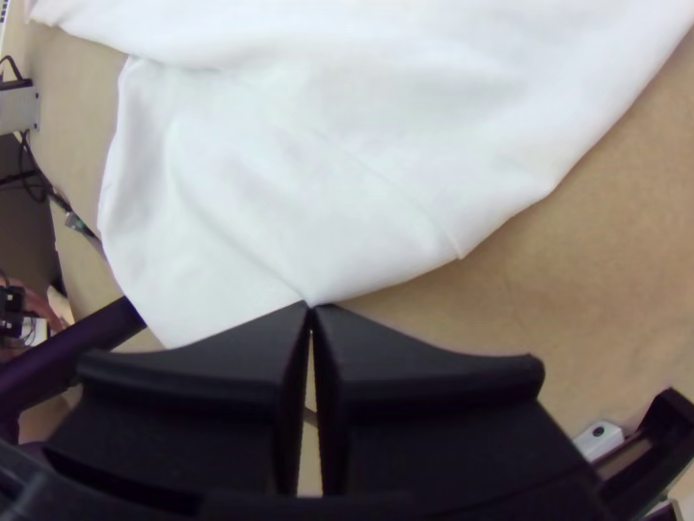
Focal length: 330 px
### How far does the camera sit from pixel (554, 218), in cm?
11.3 cm

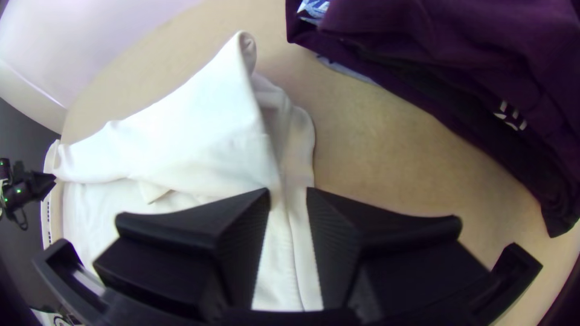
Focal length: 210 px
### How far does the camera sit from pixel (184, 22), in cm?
27.6 cm

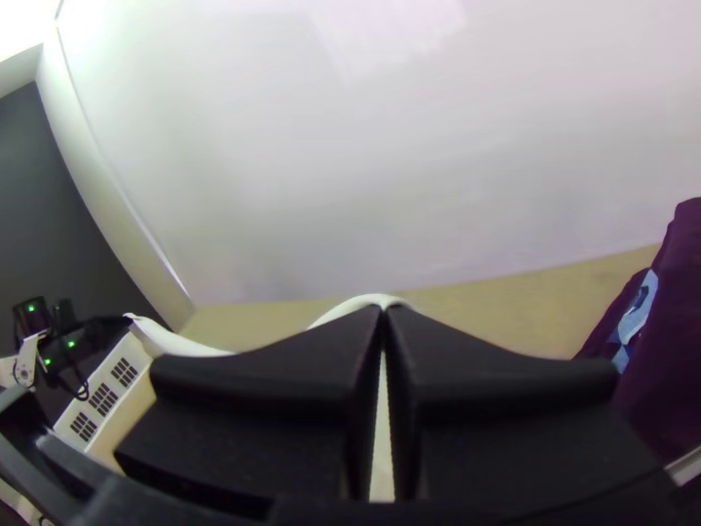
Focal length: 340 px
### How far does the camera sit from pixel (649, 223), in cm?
37.4 cm

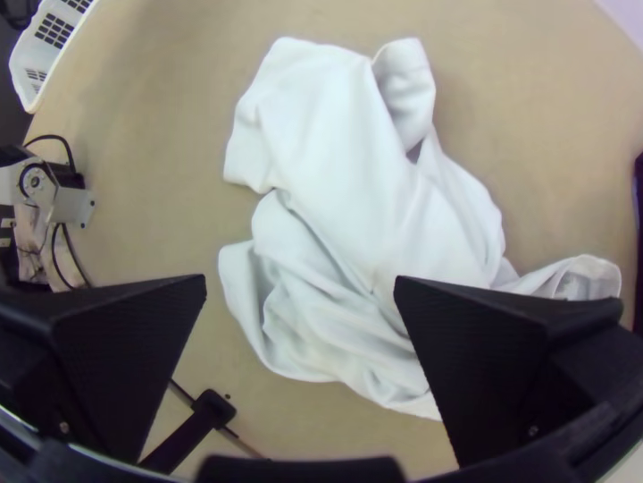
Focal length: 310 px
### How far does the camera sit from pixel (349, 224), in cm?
20.5 cm

